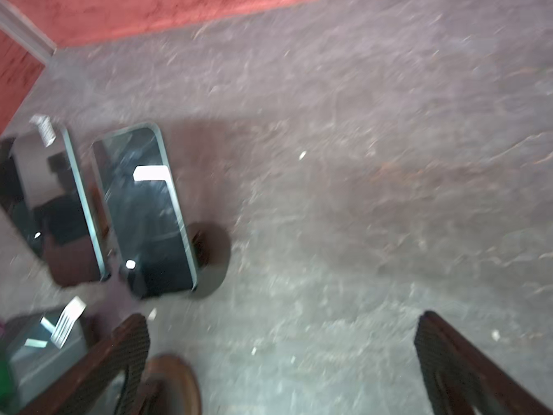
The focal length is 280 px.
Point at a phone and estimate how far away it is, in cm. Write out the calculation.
Pixel: (157, 270)
Endpoints: (123, 129), (163, 293)
Size in the image = √((163 − 123)² + (293 − 129)²) = 169 px
True size ≈ 14.3 cm
Distance = focal length × true size ÷ size in the image = 280 × 14.3 ÷ 169 = 23.7 cm
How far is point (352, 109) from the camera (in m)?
0.348
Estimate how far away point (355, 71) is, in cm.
37.4
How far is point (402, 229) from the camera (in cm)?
27.1
